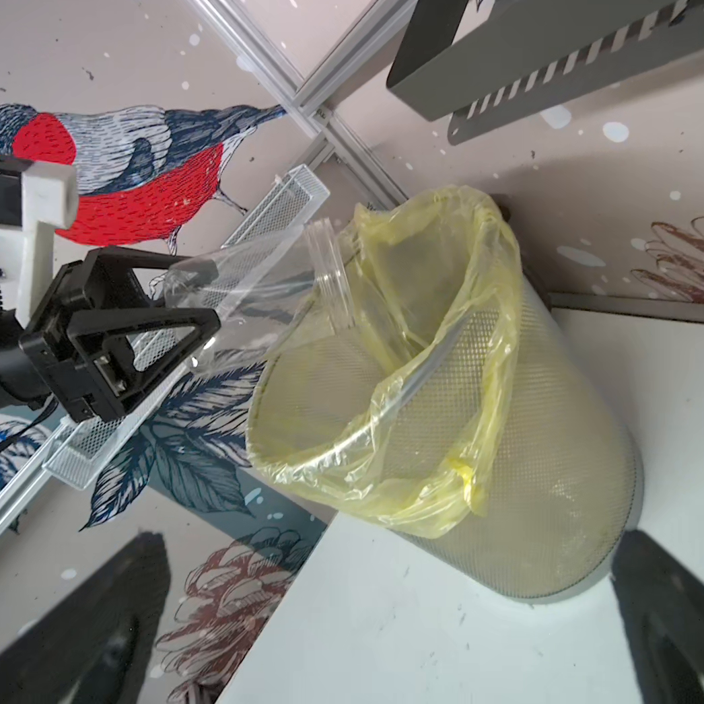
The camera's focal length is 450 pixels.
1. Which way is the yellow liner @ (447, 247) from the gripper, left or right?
right
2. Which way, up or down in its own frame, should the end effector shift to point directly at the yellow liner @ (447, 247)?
down
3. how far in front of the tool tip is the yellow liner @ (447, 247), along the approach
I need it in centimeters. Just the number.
33.9
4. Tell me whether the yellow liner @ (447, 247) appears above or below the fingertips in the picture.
above
